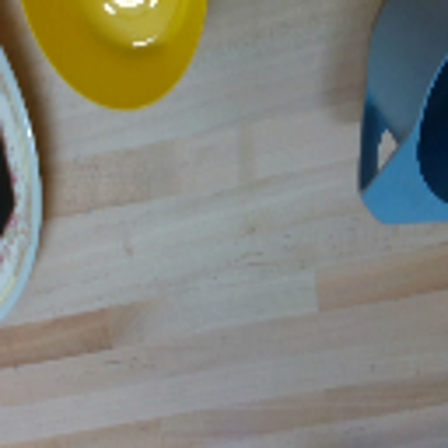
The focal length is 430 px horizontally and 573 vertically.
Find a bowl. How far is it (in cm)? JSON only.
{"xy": [127, 54], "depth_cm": 31.2}
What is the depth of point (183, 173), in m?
0.35
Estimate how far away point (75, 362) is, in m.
0.42
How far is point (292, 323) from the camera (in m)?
0.40
